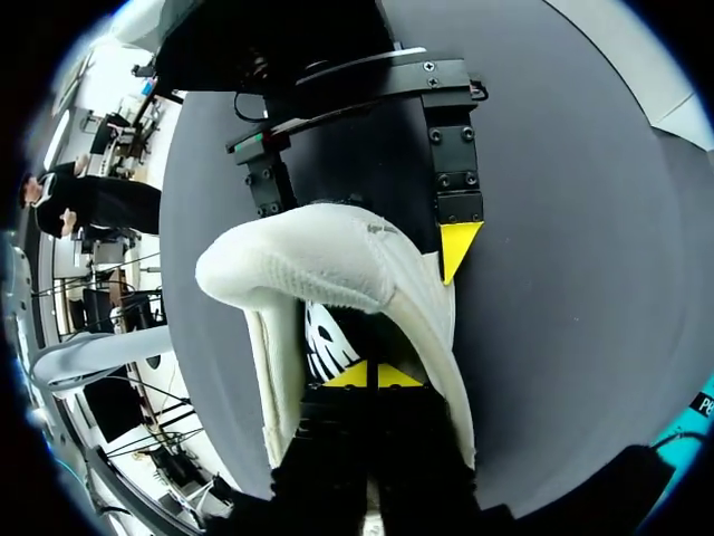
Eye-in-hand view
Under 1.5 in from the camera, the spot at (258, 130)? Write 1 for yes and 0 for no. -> 0
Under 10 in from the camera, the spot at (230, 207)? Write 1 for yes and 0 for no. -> 1
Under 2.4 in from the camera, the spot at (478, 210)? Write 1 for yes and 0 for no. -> 0
